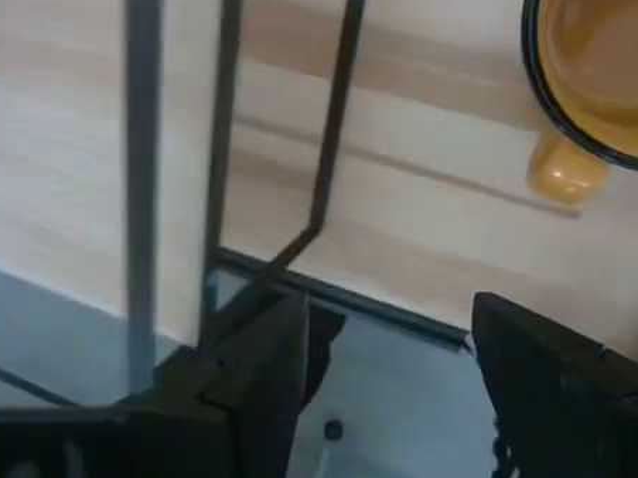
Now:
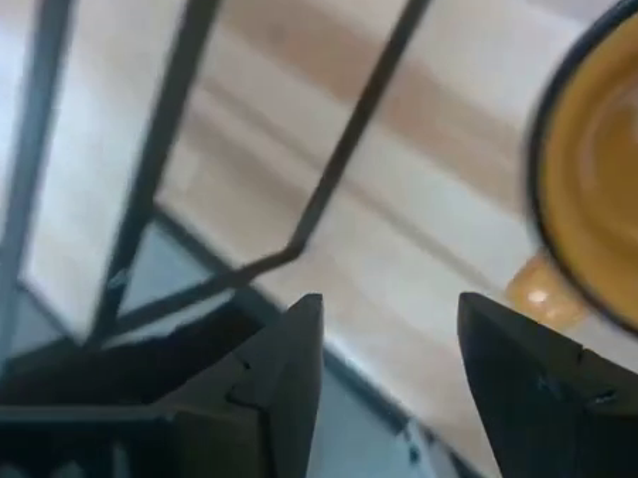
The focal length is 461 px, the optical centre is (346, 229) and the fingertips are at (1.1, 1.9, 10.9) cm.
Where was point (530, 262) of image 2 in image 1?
[536, 154]
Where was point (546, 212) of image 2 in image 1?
[558, 104]
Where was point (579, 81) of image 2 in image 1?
out of view
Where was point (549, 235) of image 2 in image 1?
[565, 117]
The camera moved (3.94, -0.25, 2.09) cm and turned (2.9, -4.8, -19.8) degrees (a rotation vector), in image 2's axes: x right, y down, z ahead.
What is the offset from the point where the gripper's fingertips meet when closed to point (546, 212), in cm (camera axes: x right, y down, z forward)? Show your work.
Match in image 1: (558, 104)
Lens distortion: small
Corrected for the turn = (558, 104) rotated by (-2.9, 4.8, 19.8) degrees = (632, 212)
Disparity in x = 632 - 546 = 86 px
Pixels from centre = 632 - 346 = 286 px
Depth = (focal length * move right - pixels from centre * move ahead) / disparity = (461 * 3.94 - 286 * 2.09) / 86 = (1816.34 - 597.74) / 86 = 1218.6 / 86 = 14.2 cm
Right of the camera = (x - centre x) * depth / focal length = (546 - 346) * 14.2 / 461 = 6.2 cm
Down from the camera = (y - centre y) * depth / focal length = (212 - 229) * 14.2 / 461 = -0.5 cm
Offset = (right, down, depth) - fingertips = (6.2, -0.5, 14.2) - (1.1, 1.9, 10.9) = (5.1, -2.4, 3.3) cm
Between the fingers? no
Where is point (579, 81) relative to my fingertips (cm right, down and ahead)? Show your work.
Match in image 1: out of view, so can't triangulate
Depth by eye ~ 13.7 cm
Right of the camera = (x - centre x) * depth / focal length = (579 - 346) * 13.7 / 461 = 6.9 cm
Down from the camera = (y - centre y) * depth / focal length = (81 - 229) * 13.7 / 461 = -4.4 cm
Offset = (right, down, depth) - fingertips = (6.9, -4.4, 13.7) - (1.1, 1.9, 10.9) = (5.8, -6.3, 2.8) cm
Between the fingers? no
